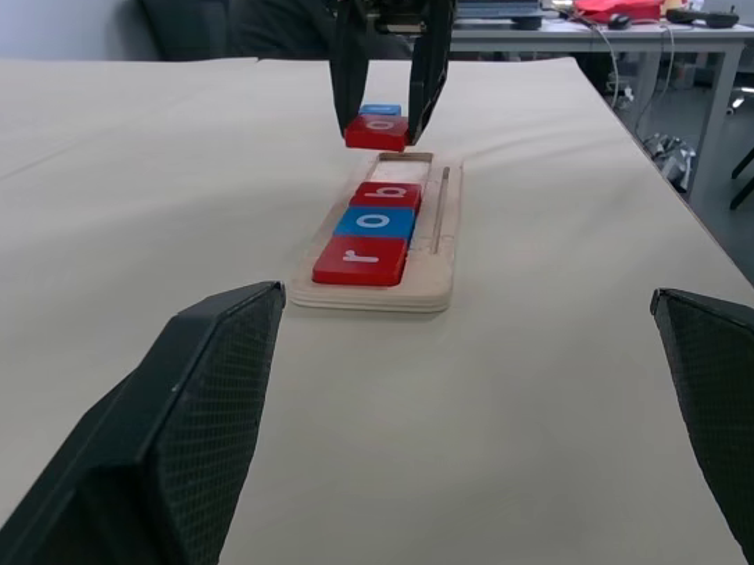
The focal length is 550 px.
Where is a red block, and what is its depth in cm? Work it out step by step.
Location: (350, 261)
Edge pixels: (319, 259), (405, 263)
Span in pixels = sqrt((405 - 319)**2 + (263 - 259)**2) = 86 px
Actual span ~ 3.3 cm
Distance = focal length * actual span / span in pixels = 550 * 3.3 / 86 = 21.1 cm
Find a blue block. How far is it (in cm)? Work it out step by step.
Location: (371, 222)
Edge pixels: (340, 219), (413, 224)
Span in pixels = sqrt((413 - 340)**2 + (224 - 219)**2) = 73 px
Actual span ~ 3.3 cm
Distance = focal length * actual span / span in pixels = 550 * 3.3 / 73 = 24.9 cm
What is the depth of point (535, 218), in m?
0.268
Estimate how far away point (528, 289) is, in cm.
21.3
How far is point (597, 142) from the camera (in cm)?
38.0
